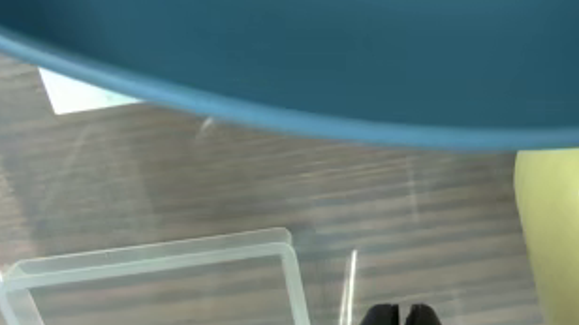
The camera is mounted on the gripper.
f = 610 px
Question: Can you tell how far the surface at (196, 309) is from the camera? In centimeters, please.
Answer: about 17.0 centimeters

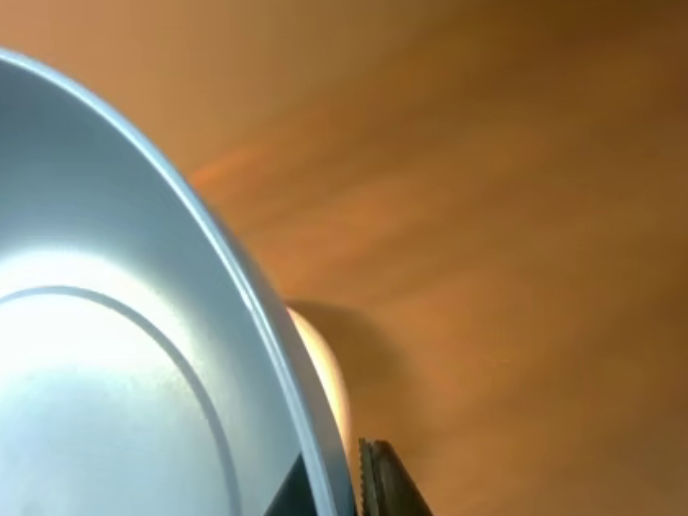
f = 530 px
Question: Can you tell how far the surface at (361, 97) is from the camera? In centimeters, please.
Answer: about 49.7 centimeters

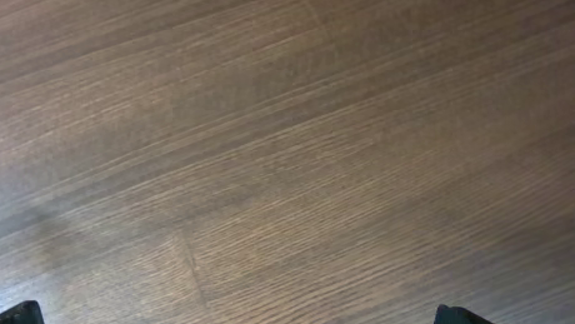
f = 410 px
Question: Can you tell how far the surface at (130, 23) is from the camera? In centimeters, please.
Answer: about 34.3 centimeters

